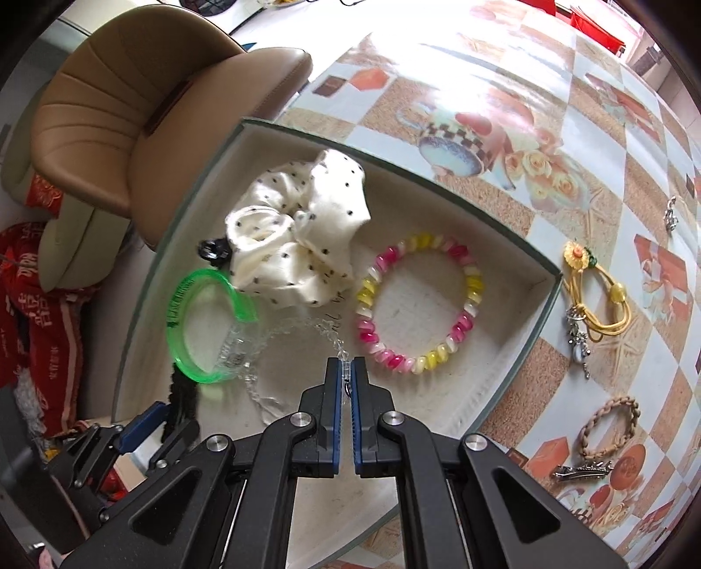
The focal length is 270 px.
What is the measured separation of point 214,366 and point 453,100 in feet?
0.840

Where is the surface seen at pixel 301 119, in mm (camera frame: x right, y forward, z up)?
(-33, 175, 140)

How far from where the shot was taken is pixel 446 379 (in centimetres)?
13.2

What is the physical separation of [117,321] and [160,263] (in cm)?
139.4

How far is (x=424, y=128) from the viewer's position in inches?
5.90

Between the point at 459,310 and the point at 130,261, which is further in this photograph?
the point at 130,261

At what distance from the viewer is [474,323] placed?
13.0 centimetres

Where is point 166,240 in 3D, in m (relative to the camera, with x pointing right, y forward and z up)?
(-0.123, 0.155, 0.041)

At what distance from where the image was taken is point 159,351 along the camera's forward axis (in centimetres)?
18.6

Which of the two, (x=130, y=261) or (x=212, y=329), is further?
(x=130, y=261)

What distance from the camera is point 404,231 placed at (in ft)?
0.462

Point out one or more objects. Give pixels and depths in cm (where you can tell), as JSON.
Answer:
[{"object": "yellow cord tie", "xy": [592, 285]}, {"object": "braided bracelet", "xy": [609, 425]}, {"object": "polka-dot scrunchie", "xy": [302, 245], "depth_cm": 11.3}, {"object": "tablecloth", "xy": [517, 145], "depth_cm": 13.1}, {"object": "metal clip", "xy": [583, 471]}]

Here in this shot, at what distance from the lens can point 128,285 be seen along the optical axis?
1035 millimetres

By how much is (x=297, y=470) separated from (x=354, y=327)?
8.9cm

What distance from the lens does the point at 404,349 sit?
13.9 centimetres

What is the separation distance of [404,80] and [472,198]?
0.381 feet

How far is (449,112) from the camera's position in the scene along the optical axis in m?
0.145

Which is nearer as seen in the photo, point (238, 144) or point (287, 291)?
point (287, 291)
